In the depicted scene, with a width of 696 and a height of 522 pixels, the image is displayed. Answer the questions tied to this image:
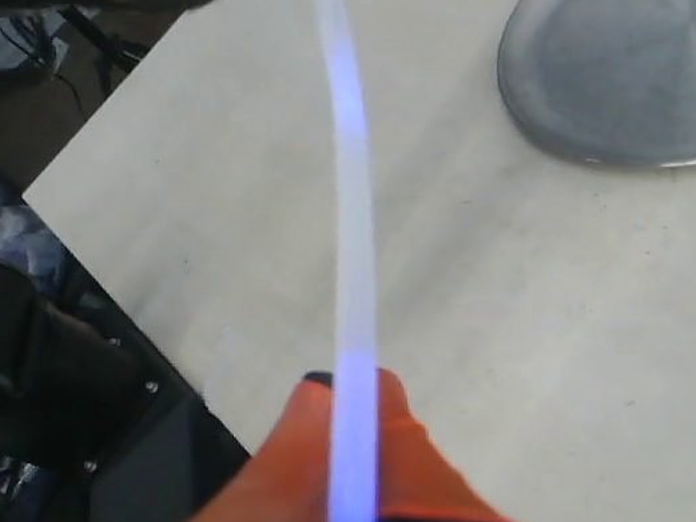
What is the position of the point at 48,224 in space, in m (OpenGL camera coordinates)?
(-0.355, 0.043, -0.786)

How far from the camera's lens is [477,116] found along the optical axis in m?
0.508

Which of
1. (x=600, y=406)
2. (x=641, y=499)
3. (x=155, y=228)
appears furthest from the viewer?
(x=155, y=228)

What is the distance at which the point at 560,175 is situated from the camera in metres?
0.440

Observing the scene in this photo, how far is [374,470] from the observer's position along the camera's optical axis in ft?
0.272

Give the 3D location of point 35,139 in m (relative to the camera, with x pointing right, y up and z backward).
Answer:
(-0.854, 0.333, -1.807)

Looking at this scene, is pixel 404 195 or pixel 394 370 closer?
pixel 394 370

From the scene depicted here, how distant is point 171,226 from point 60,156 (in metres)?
0.320

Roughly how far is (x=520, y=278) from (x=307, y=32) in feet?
1.369

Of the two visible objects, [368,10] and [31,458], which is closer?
[31,458]

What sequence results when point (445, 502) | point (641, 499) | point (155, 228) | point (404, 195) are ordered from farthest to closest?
point (155, 228) > point (404, 195) > point (641, 499) > point (445, 502)

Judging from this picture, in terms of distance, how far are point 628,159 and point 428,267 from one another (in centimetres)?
14.4

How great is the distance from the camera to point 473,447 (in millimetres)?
375

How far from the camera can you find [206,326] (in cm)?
54.5

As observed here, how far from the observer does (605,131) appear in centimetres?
43.4

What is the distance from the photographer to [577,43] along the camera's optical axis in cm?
48.6

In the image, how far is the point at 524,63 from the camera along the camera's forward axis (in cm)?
49.7

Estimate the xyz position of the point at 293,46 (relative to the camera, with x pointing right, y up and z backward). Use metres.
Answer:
(-0.059, 0.233, -0.708)

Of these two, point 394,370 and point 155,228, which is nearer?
point 394,370

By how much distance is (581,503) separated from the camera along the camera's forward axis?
0.332 meters

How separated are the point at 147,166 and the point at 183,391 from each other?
1.081 feet

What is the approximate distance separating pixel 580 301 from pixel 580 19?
0.778 feet

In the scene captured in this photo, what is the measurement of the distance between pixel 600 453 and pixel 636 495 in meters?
0.026
